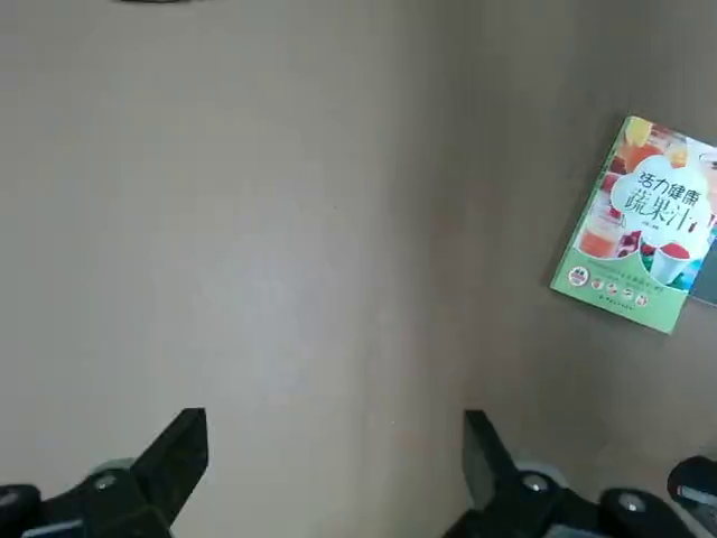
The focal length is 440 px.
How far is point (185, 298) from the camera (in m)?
0.582
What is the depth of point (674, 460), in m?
0.634
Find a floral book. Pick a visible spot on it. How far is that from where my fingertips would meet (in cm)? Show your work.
Where the fingertips would meet: at (337, 416), depth ≈ 15.6 cm
Floral book: at (643, 235), depth ≈ 56.7 cm
Forward = object depth − fingertip depth = 56.7 − 15.6 = 41.1 cm
Right of the fingertips ≈ 38.1 cm
Down from the fingertips ≈ -10.2 cm
Distance = √(forward² + right² + down²) = √(41.1² + 38.1² + (-10.2)²) = 57.0 cm
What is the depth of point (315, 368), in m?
0.601
